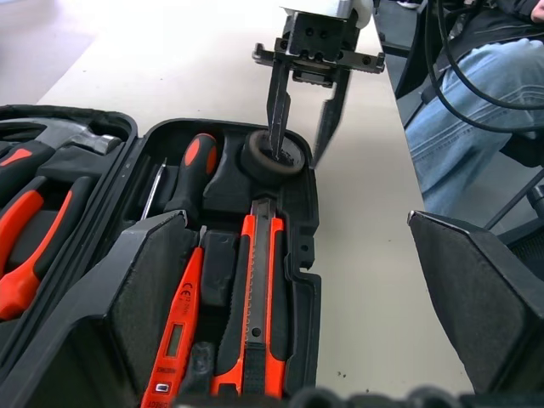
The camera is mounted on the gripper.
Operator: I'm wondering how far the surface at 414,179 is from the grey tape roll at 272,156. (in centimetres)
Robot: 13.5 cm
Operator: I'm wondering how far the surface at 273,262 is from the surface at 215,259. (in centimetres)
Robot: 3.7 cm
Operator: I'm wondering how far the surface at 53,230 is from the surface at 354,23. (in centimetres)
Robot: 23.0 cm
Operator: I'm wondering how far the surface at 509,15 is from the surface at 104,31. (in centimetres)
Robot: 107.2 cm
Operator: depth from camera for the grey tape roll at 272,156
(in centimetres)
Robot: 26.5 cm
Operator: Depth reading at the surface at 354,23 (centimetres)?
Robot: 21.1 cm
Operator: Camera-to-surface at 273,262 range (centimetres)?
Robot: 21.7 cm
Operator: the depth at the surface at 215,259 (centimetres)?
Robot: 21.2 cm
